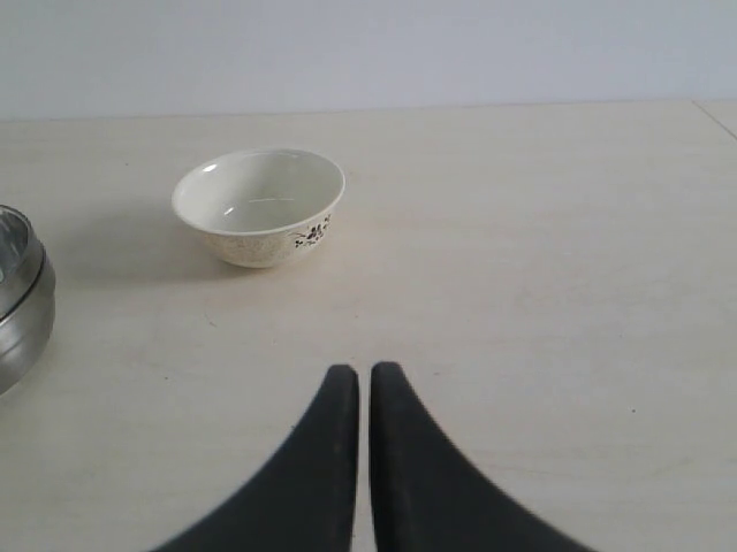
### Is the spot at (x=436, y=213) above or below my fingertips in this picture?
Above

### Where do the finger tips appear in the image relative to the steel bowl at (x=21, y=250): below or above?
Below

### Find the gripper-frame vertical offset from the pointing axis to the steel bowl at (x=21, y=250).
1.5 inches down

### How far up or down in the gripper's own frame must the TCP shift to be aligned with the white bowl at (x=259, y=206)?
2.2 inches down

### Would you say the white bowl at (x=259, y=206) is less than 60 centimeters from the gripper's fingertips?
Yes

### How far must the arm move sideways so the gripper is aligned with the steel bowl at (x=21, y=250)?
7.5 inches to the left

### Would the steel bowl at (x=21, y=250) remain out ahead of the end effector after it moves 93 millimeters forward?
Yes

